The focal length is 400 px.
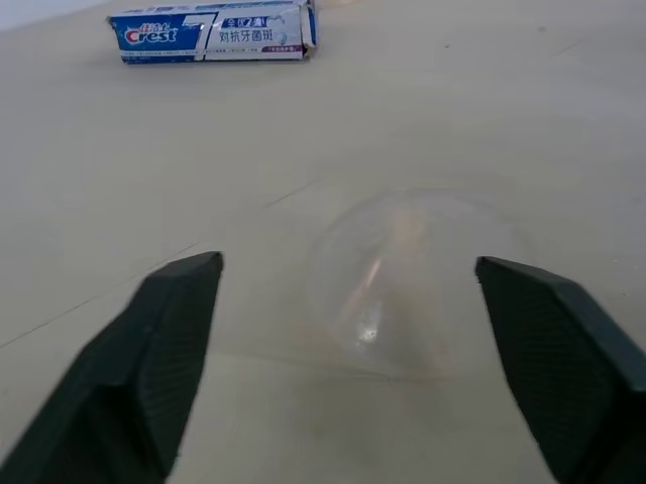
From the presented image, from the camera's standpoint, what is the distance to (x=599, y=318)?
0.07 m

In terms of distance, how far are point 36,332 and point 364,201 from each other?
0.428 ft

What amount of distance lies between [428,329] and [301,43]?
23.1cm

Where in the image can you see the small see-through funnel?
(418, 277)

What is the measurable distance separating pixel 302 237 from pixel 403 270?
1.62 inches

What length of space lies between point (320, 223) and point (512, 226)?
2.92 inches

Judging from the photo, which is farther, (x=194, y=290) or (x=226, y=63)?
(x=226, y=63)

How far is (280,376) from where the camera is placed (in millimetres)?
113

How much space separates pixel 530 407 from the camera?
2.95 inches

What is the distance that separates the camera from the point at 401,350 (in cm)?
12.1

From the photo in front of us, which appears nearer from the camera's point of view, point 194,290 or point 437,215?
point 194,290

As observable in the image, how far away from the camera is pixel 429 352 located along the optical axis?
0.12m

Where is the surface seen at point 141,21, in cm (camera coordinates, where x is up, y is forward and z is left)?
(16.7, 29.7, 13.4)

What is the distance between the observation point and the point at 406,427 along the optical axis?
10.0 cm

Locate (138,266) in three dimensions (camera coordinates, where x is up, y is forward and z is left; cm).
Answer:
(-0.9, 15.2, 7.0)

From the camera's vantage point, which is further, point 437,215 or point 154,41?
point 154,41

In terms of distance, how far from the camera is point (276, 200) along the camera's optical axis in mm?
175

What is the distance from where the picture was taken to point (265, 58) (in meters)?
0.28
